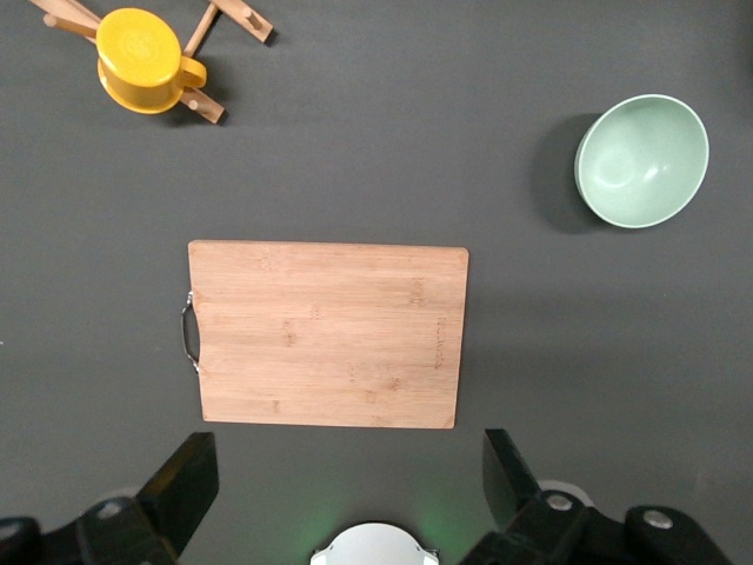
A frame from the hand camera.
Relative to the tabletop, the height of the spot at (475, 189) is 0.000 meters.
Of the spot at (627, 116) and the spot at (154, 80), the spot at (627, 116) is lower.
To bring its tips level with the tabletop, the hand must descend 0.399 meters.
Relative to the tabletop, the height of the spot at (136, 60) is 0.108 meters.
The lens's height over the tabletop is 0.541 meters.
